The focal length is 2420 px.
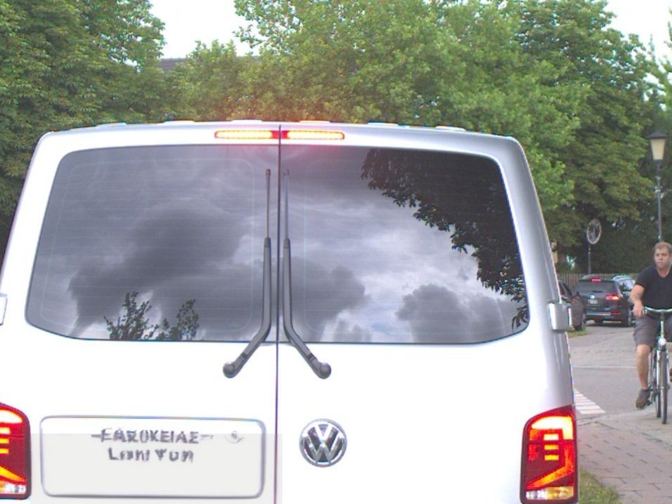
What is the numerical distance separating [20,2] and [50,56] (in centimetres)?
156

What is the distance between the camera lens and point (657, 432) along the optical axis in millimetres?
21368

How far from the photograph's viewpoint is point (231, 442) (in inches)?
275

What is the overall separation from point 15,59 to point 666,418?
29814 mm

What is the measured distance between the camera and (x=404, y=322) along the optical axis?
6787mm

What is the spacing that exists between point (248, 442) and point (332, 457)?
0.95 feet

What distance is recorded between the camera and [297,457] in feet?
22.3

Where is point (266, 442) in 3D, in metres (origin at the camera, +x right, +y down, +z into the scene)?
(-0.20, 0.54, 6.85)

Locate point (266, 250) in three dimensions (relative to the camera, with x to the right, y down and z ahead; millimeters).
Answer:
(-198, -4, 6890)

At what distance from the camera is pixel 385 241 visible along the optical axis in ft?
22.4

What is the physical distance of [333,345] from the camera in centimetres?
689

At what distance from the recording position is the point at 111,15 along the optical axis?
5603 cm

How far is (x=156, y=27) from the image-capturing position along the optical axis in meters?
56.0

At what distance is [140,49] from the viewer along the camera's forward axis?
5691 cm

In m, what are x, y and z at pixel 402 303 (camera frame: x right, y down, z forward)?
(0.19, 0.14, 6.86)
